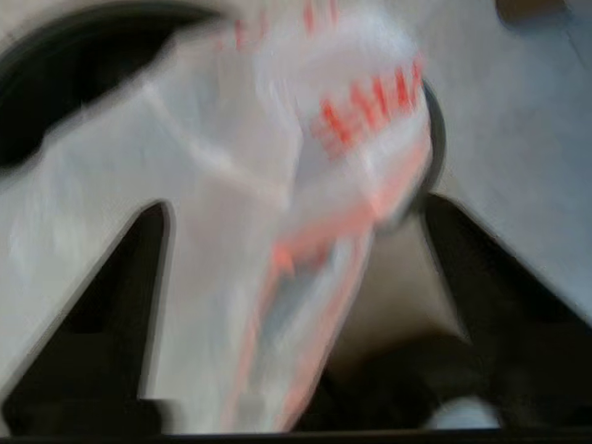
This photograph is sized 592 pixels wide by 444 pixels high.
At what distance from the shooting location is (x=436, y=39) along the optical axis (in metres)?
0.642

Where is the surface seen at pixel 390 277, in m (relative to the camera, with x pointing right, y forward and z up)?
(0.157, 0.698, -0.094)

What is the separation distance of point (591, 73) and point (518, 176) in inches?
9.20

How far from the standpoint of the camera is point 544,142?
28.90 inches

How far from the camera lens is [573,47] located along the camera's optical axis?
2.468 ft

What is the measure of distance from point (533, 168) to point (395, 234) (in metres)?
0.268

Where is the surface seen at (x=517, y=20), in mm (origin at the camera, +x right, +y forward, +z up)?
(339, 660, 313)

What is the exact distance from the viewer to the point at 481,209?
71.6 cm

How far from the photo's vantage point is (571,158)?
74.4 centimetres

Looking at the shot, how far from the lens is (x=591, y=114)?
0.755m

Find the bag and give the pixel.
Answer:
[211,259]

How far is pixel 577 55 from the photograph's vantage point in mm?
758

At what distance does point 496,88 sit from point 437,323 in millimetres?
406

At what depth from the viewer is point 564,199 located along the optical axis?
746 mm

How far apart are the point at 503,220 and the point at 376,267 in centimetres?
23.9
